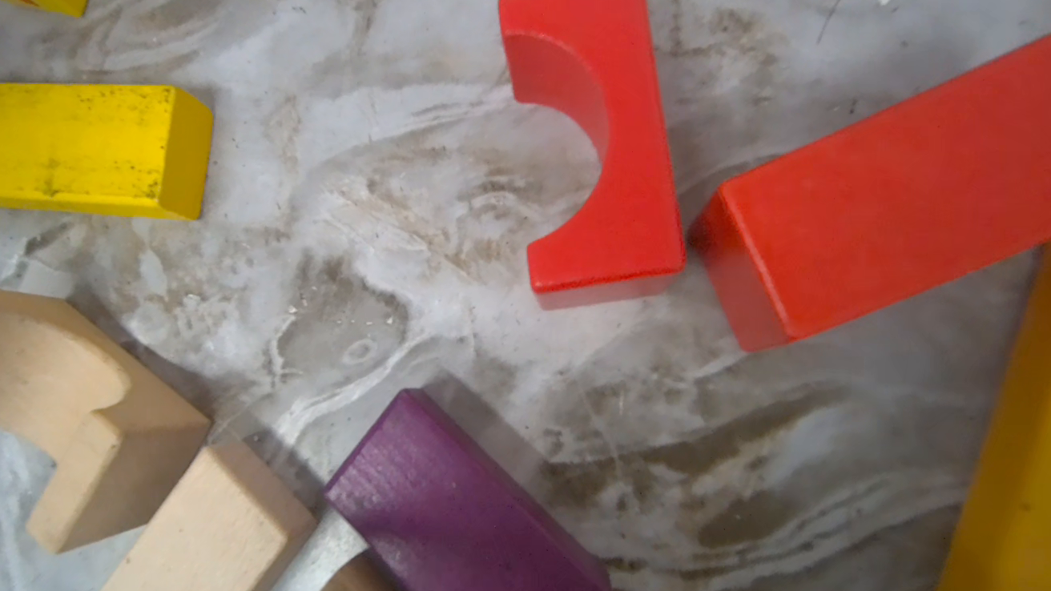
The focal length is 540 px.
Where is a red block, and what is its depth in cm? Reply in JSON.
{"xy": [1002, 158], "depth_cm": 8.8}
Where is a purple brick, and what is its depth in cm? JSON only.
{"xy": [473, 549], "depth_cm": 11.2}
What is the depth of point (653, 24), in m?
0.130
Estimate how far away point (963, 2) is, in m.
0.118
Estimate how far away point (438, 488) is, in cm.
11.4
